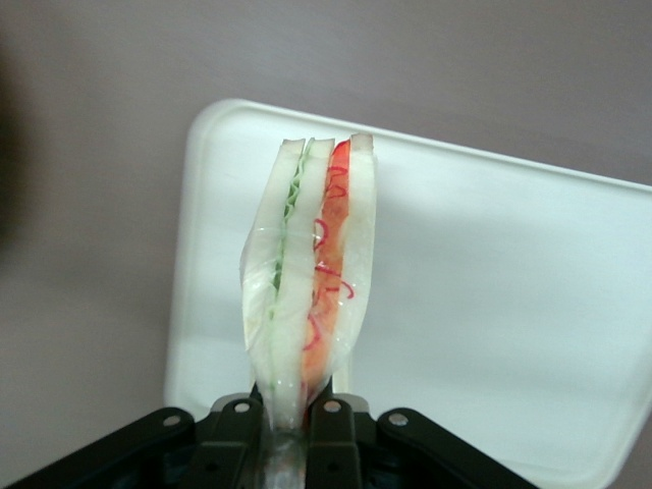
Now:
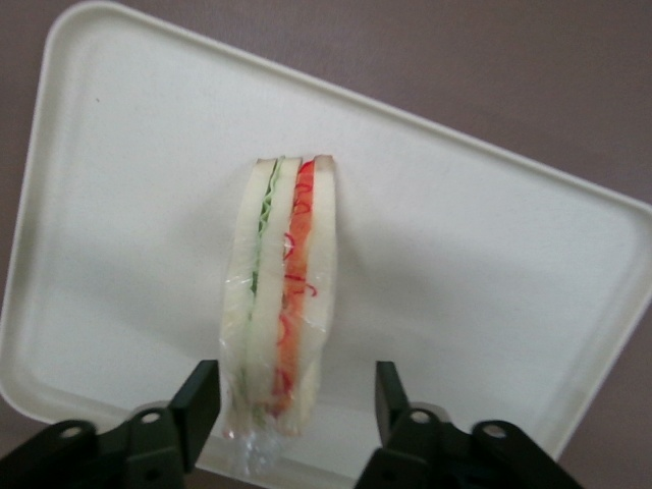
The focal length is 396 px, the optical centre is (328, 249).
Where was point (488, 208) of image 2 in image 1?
[561, 222]
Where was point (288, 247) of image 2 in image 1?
moved
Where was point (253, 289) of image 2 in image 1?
moved
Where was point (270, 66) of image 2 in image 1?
[372, 132]
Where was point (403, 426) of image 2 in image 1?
on the gripper
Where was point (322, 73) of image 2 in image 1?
[414, 132]
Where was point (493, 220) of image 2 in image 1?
[566, 231]
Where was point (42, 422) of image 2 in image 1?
hidden
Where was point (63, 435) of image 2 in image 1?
on the gripper
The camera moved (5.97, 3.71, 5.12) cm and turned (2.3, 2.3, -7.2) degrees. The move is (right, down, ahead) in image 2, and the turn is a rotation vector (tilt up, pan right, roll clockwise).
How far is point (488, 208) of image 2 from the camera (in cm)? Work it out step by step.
In image 1: (561, 222)
Lens distortion: small
Corrected for the turn = (561, 222) rotated by (-2.3, -2.3, 7.2) degrees = (541, 266)
Disparity in y = 266 − 208 = 58 px
Pixels from centre = 266 − 249 = 17 px
Depth = (focal length × move down − pixels from centre × move ahead) ÷ disparity = (396 × 3.71 − 17 × 5.12) ÷ 58 = (1469.16 − 87.04) ÷ 58 = 1382.12 ÷ 58 = 23.8 cm
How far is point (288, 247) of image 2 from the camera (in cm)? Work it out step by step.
In image 1: it moved, so can't triangulate
Depth by eye ≈ 18.0 cm
